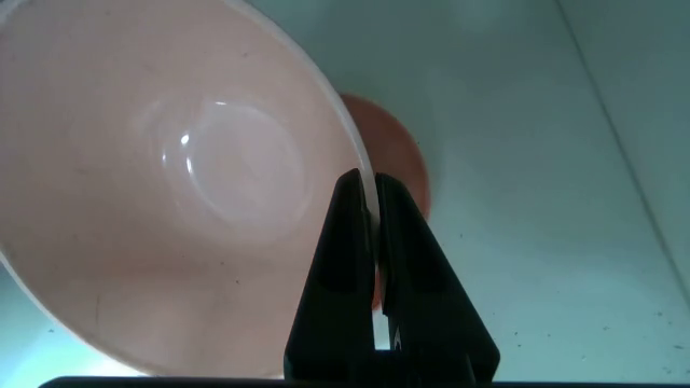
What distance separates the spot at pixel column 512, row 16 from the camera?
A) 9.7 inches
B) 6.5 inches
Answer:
A
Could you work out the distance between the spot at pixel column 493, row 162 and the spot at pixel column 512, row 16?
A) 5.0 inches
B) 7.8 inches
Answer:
A
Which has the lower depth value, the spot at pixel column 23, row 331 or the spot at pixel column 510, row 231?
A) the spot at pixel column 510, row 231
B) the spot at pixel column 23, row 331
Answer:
A
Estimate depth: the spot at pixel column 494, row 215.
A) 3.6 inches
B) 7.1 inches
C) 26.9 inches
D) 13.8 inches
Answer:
B
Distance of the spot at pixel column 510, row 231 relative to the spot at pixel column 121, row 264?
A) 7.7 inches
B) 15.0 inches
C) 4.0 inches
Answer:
A
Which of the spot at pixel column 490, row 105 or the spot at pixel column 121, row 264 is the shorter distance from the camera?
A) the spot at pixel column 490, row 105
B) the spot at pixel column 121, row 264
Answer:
B
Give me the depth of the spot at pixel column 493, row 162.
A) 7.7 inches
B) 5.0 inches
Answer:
A
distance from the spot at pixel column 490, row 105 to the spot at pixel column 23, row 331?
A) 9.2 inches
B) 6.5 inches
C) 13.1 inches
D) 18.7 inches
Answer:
C
